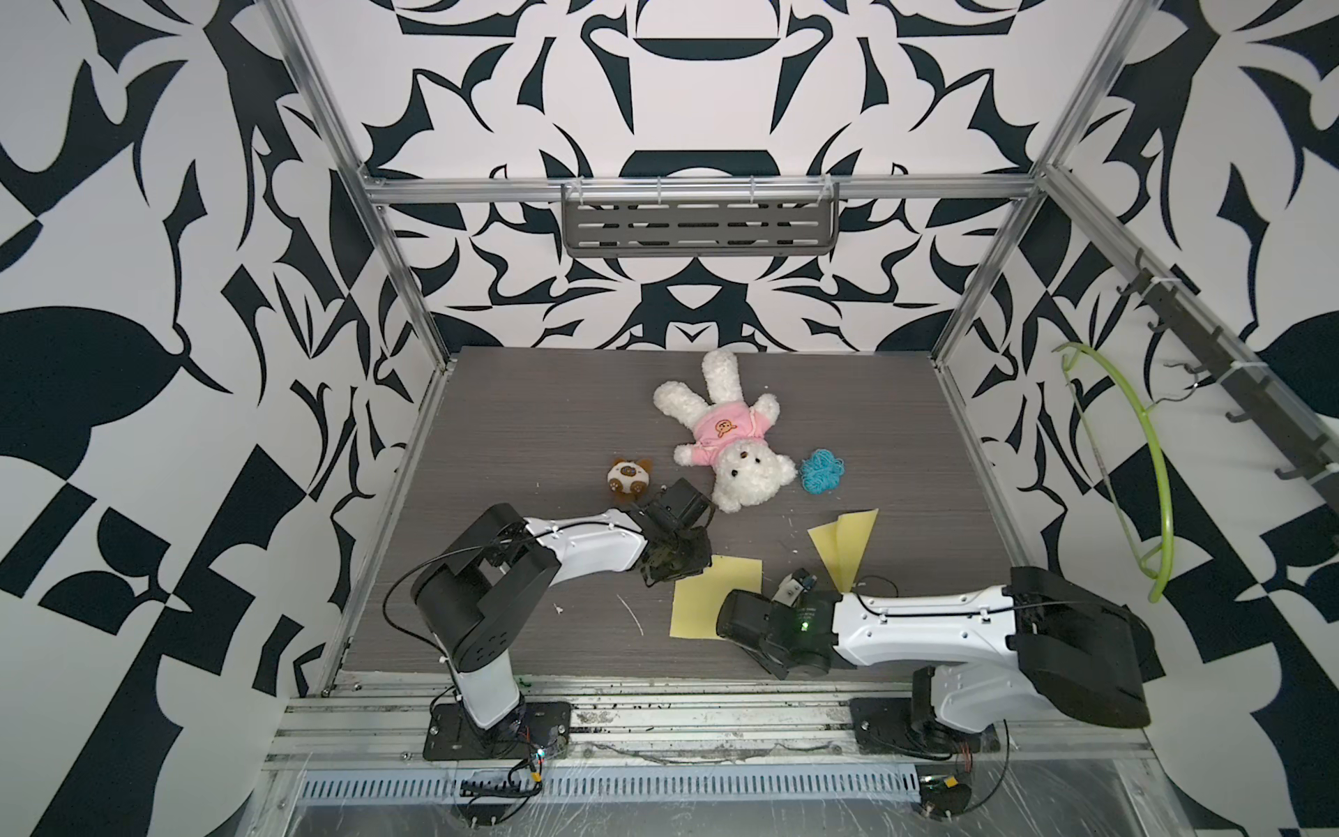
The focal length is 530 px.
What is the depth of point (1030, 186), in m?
0.94
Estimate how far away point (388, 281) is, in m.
1.06
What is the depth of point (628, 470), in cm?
99.4
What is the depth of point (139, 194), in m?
0.56
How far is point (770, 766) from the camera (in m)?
0.73
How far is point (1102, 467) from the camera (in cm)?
77.2
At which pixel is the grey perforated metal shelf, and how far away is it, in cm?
(653, 217), 94.7 cm
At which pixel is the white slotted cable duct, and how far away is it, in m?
(738, 782), 0.717 m
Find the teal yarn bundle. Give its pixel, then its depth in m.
(821, 473), 1.000 m
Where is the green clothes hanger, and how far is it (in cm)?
(1142, 564), 68.9 cm
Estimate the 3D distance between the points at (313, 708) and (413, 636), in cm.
46.6
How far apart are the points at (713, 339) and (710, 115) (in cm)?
49.1
